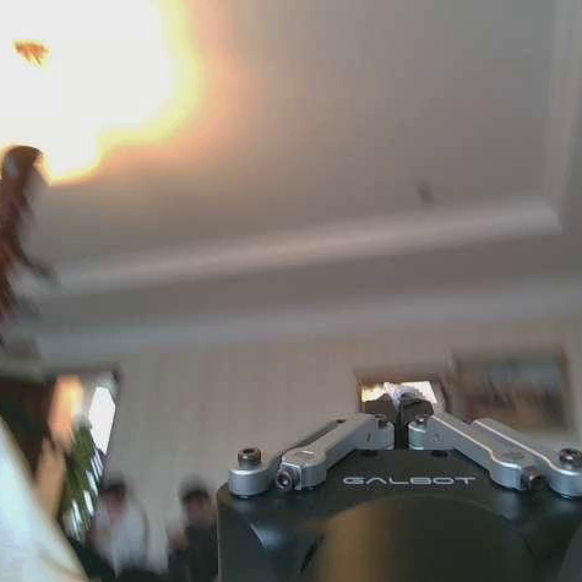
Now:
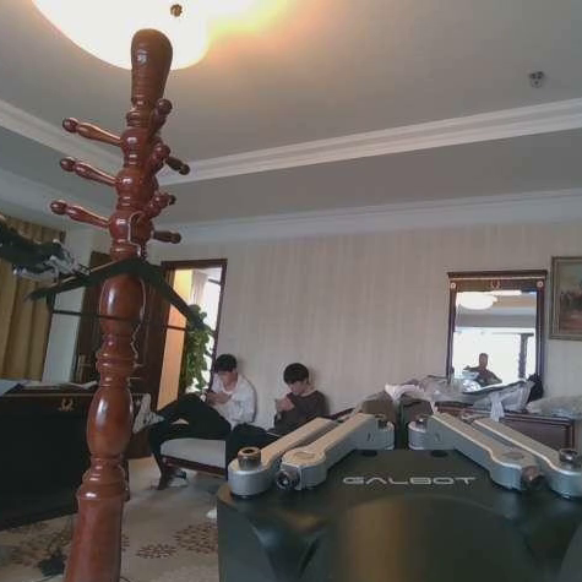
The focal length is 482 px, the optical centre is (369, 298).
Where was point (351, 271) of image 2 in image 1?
[257, 375]
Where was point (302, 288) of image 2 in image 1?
[204, 395]
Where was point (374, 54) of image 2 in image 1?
[273, 167]
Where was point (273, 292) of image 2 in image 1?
[173, 400]
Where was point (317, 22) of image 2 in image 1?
[217, 137]
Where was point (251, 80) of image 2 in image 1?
[151, 187]
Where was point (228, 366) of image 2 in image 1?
[116, 489]
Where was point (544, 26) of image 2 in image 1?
[427, 149]
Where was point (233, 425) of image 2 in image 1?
[117, 561]
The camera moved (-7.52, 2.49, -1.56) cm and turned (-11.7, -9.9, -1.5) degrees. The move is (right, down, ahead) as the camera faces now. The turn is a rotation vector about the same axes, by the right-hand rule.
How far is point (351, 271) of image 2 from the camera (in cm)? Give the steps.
In image 1: (257, 375)
Lens distortion: small
With the camera's turn undone = (257, 375) rotated by (11.7, 9.9, 1.5) degrees = (343, 273)
Parallax in x = 343 - 351 = -8 px, too small to triangulate
Estimated depth ≈ 429.6 cm
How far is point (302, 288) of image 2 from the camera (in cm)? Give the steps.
In image 1: (204, 395)
Lens distortion: small
With the camera's turn undone = (204, 395) rotated by (11.7, 9.9, 1.5) degrees = (294, 290)
Parallax in x = 294 - 302 = -8 px, too small to triangulate
Estimated depth ≈ 449.5 cm
